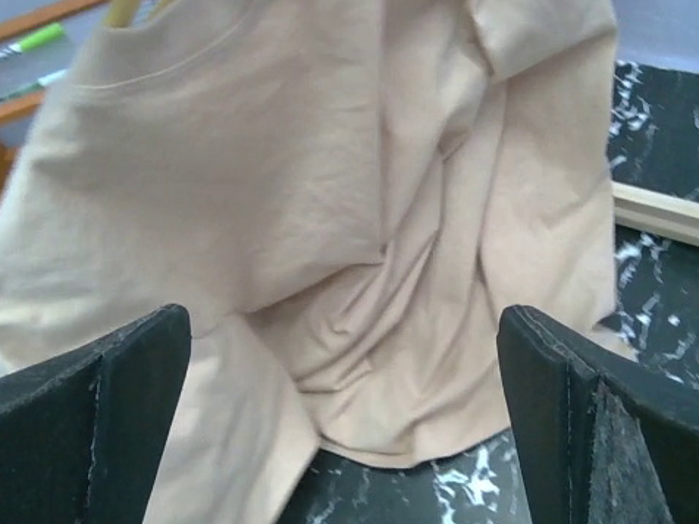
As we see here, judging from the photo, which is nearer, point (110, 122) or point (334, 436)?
point (110, 122)

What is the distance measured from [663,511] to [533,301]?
33.7 centimetres

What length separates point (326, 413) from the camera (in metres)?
0.411

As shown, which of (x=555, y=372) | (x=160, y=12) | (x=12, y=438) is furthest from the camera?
(x=160, y=12)

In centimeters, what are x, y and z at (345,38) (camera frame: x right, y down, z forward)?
(-0.2, -10.3, 26.4)

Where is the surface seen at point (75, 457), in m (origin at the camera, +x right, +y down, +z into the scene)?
(-0.043, 0.031, 0.093)

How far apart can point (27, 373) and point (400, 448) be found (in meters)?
0.340

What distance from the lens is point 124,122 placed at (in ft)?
0.710

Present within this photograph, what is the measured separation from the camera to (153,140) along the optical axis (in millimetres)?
230

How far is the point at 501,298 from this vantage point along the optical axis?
41.7 centimetres

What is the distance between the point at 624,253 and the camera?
1.496 ft

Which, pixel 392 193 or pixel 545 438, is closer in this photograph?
pixel 545 438

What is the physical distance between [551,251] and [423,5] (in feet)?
0.623

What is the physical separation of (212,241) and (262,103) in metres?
0.077

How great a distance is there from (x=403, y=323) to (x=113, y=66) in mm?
286

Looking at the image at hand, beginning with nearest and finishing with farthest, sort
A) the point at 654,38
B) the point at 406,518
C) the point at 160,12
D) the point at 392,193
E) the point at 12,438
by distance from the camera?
the point at 12,438, the point at 160,12, the point at 392,193, the point at 406,518, the point at 654,38

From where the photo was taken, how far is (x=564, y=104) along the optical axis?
410 millimetres

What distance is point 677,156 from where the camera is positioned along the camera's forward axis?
0.487m

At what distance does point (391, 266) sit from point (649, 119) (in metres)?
0.300

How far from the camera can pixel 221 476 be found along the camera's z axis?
12.26 inches

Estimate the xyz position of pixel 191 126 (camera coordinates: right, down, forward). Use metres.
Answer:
(-0.065, -0.056, 0.239)

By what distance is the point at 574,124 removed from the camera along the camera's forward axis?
0.412 m

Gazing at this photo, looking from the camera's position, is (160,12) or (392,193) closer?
(160,12)
